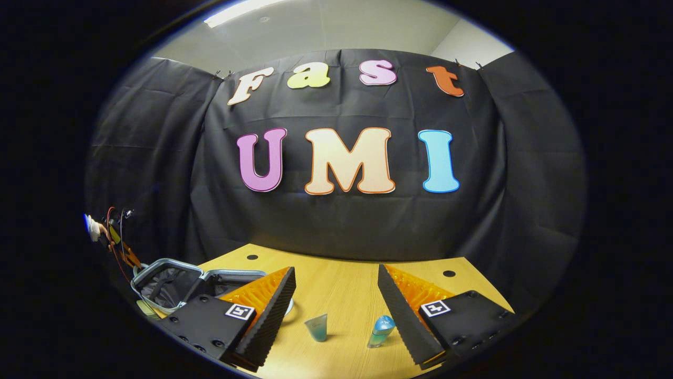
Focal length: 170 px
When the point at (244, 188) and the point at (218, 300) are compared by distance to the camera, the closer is the point at (218, 300).
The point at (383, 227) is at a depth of 63.1cm.
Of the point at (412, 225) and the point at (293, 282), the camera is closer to the point at (293, 282).
